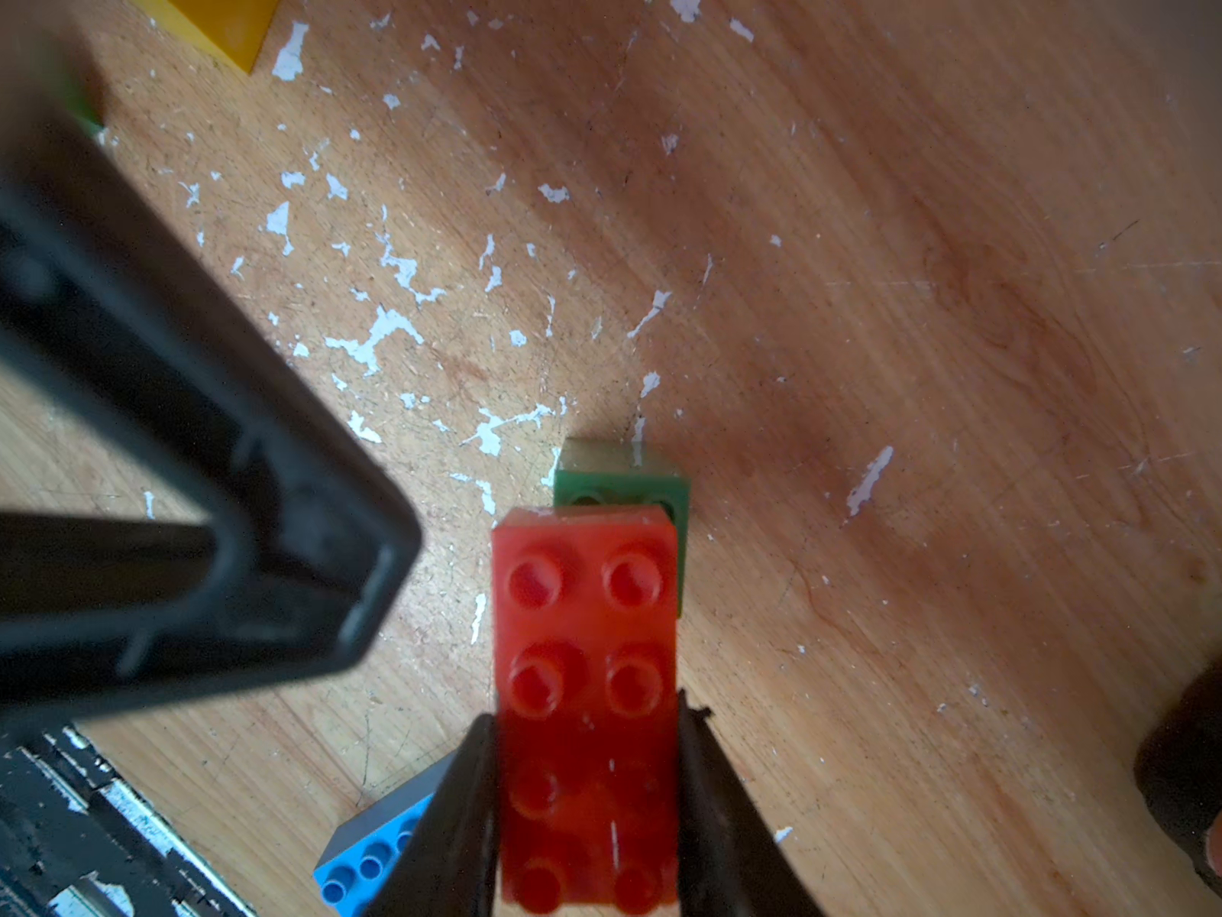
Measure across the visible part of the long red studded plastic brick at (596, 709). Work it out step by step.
Real size ≈ 2.9 cm
Edge pixels: (498, 709), (676, 709)
Size in pixels = 676 - 498 = 178 px
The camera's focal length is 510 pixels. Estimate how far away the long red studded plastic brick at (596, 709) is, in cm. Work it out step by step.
Distance = focal length · real size / size in pixels = 510 · 2.9 / 178 = 8.3 cm
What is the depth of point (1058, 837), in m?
0.207
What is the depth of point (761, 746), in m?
0.203
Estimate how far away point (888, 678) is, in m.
0.201
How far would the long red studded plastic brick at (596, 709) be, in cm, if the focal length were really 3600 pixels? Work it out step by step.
Distance = focal length · real size / size in pixels = 3600 · 2.9 / 178 = 58.7 cm
